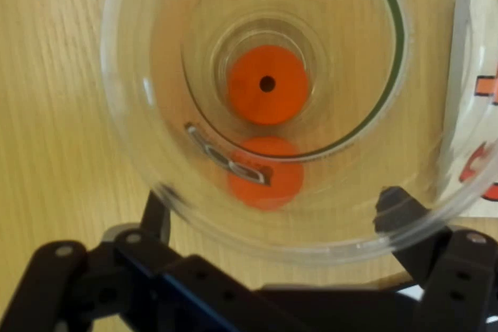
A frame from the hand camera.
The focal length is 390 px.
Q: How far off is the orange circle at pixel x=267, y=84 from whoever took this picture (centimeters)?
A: 18.2
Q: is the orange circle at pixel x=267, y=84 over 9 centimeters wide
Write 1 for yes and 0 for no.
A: 0
